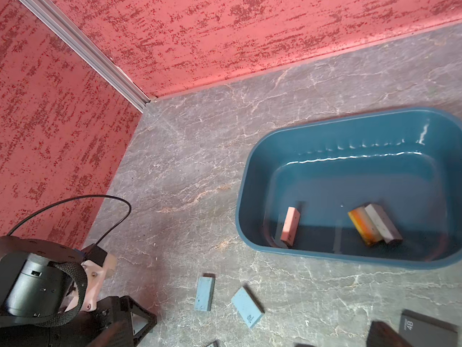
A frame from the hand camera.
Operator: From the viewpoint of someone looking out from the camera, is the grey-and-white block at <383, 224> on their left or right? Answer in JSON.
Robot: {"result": "right"}
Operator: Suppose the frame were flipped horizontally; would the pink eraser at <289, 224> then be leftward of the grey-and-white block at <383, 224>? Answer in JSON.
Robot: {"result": "no"}
